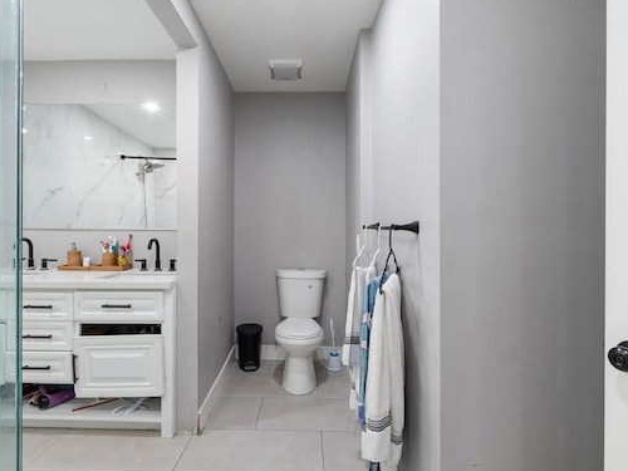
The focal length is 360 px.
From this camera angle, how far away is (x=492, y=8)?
3.66ft

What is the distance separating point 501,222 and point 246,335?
2.31 m

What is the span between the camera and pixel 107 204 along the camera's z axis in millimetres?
2614

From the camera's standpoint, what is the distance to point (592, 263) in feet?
3.80

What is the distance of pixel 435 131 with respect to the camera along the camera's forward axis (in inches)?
45.5

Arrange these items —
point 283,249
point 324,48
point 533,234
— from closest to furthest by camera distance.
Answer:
1. point 533,234
2. point 324,48
3. point 283,249

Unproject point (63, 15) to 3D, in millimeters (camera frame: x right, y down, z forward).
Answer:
(-1472, -1289, 2039)

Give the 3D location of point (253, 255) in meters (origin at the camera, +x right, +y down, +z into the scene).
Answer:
(-0.57, 0.18, 3.30)

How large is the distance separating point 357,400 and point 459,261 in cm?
82

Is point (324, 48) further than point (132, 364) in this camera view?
Yes

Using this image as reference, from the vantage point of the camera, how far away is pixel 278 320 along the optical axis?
3.29m

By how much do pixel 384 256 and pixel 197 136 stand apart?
126cm

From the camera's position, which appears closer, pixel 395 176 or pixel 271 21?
pixel 395 176

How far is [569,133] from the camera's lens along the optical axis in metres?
1.15

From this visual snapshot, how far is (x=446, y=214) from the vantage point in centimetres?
113

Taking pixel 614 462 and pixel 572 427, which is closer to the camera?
pixel 614 462

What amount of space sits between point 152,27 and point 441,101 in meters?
1.98

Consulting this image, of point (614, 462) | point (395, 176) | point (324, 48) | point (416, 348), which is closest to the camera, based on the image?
point (614, 462)

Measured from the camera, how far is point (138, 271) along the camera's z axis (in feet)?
8.15

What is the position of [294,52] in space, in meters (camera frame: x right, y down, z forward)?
(-0.14, -1.30, 2.55)

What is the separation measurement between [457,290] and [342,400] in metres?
1.69

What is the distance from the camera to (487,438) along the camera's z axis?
45.0 inches

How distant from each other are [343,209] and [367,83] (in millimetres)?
1230
